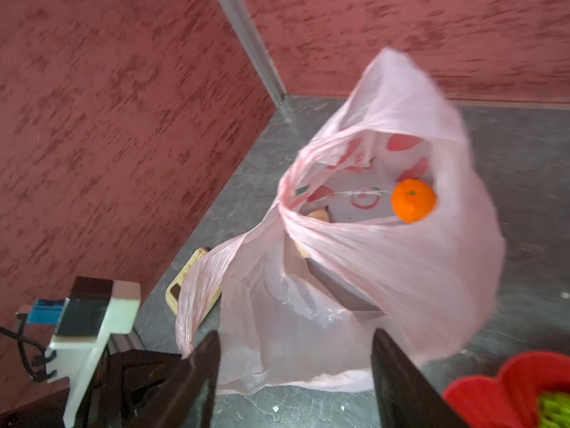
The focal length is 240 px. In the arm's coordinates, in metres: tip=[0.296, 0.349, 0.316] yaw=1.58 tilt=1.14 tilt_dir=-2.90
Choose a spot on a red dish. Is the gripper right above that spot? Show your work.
Red dish: pixel (492, 402)
Going straight down, the gripper lands at: (394, 376)
Gap right in the image ≈ 0.096 m
Gap up in the image ≈ -0.025 m
Image right, in the arm's axes = (cos(yaw), sin(yaw)) = (cos(1.58), sin(1.58)) = (-0.009, 1.000)
Image up, in the arm's axes = (-sin(yaw), cos(yaw)) = (-1.000, -0.009)
Move = gap right × image right + gap up × image up = 0.096 × (-0.009, 1.000) + (-0.025) × (-1.000, -0.009) = (0.024, 0.096) m
New position = tip + move = (0.296, 0.349) + (0.024, 0.096) = (0.320, 0.445) m
Length of the move = √(0.024² + 0.096²) = 0.099 m
Lined up (within 0.02 m)? 0.099 ≥ 0.02, so no
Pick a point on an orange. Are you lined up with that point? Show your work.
Orange: pixel (414, 198)
Going straight down, the gripper lands at: (394, 376)
Gap right in the image ≈ 0.087 m
Gap up in the image ≈ 0.209 m
Image right, in the arm's axes = (cos(yaw), sin(yaw)) = (cos(1.58), sin(1.58)) = (-0.009, 1.000)
Image up, in the arm's axes = (-sin(yaw), cos(yaw)) = (-1.000, -0.009)
Move = gap right × image right + gap up × image up = 0.087 × (-0.009, 1.000) + 0.209 × (-1.000, -0.009) = (-0.210, 0.085) m
New position = tip + move = (0.296, 0.349) + (-0.210, 0.085) = (0.086, 0.434) m
Length of the move = √((-0.210)² + 0.085²) = 0.227 m
Lined up (within 0.02 m)? 0.227 ≥ 0.02, so no
